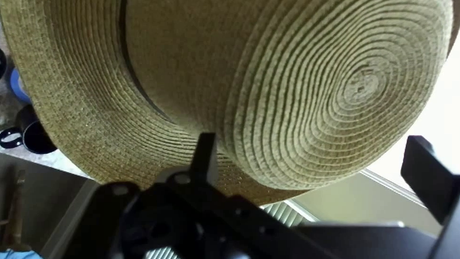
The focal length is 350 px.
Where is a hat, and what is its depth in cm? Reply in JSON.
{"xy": [296, 60], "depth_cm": 14.7}
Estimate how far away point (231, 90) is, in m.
0.15
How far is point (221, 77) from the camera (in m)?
0.15
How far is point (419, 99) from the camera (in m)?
0.19
